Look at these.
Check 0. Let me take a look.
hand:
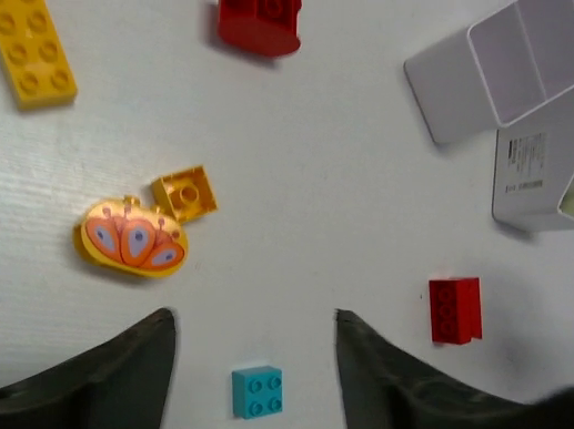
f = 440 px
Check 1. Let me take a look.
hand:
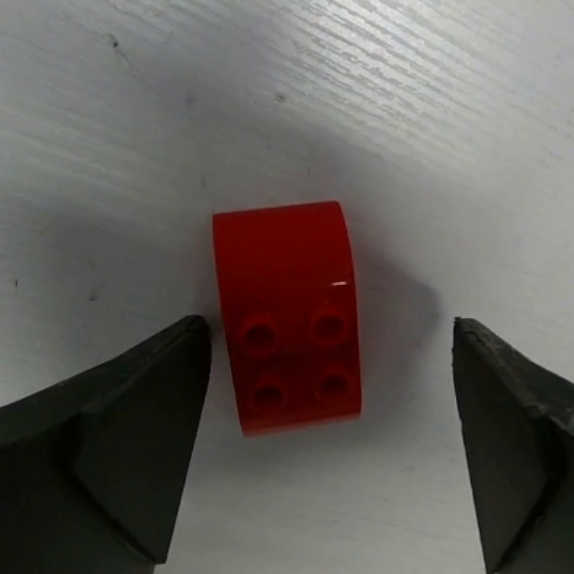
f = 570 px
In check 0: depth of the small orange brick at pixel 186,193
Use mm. 288 mm
